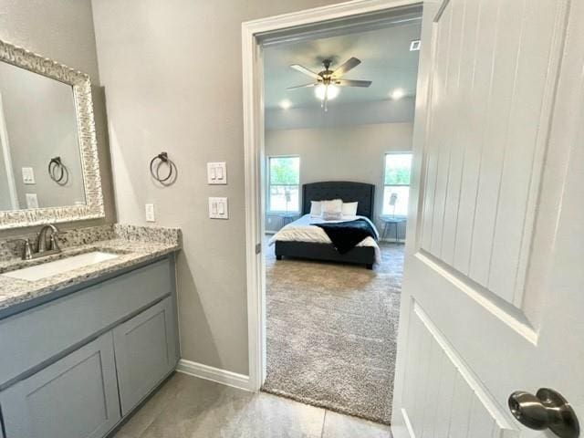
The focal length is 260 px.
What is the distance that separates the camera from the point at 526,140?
492mm

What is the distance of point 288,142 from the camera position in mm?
5809

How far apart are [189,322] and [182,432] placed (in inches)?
22.5

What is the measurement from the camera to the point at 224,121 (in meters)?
1.42

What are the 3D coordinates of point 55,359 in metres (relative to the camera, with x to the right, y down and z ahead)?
(-0.94, 0.56, 1.03)

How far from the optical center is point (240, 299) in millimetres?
1563

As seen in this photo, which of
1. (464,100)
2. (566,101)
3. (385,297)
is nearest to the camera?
(566,101)

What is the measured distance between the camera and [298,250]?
4.05 metres

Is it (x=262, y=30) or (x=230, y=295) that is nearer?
(x=262, y=30)

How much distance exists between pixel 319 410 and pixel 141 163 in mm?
1832

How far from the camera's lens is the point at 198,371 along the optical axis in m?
1.74

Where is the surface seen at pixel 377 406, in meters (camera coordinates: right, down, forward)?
(0.50, 1.09, 1.50)

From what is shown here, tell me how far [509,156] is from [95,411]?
183 cm

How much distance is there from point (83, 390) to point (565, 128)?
5.86 ft

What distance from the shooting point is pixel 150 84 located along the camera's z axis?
1.53 meters

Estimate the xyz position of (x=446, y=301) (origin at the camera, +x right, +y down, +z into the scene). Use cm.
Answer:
(47, 25, 78)

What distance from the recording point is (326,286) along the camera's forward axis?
3205mm

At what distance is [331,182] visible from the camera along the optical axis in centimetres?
558

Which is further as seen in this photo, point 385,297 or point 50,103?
point 385,297

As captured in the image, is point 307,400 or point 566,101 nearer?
point 566,101

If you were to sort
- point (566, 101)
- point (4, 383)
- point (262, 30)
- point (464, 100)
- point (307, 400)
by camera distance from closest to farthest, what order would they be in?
point (566, 101), point (464, 100), point (4, 383), point (262, 30), point (307, 400)

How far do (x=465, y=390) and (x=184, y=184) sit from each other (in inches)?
61.1

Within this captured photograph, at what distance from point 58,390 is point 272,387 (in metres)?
1.08
